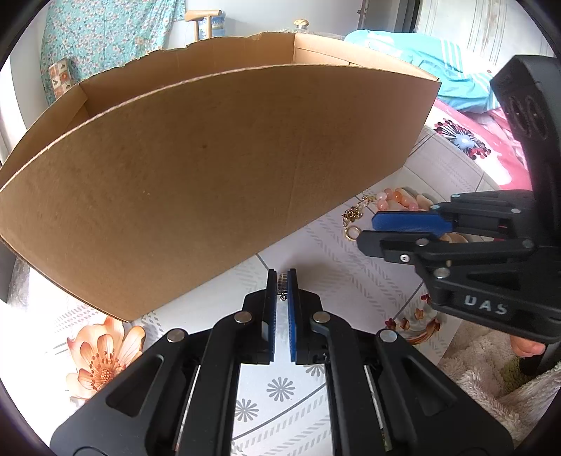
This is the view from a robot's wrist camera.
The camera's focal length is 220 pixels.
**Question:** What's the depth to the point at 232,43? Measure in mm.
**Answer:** 193mm

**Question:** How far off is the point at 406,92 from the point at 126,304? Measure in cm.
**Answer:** 20.6cm

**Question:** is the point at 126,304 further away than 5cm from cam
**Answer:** yes

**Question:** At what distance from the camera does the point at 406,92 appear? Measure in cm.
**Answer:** 10.0cm

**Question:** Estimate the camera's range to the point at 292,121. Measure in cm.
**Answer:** 7.2cm

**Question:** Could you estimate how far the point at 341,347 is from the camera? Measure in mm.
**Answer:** 62mm

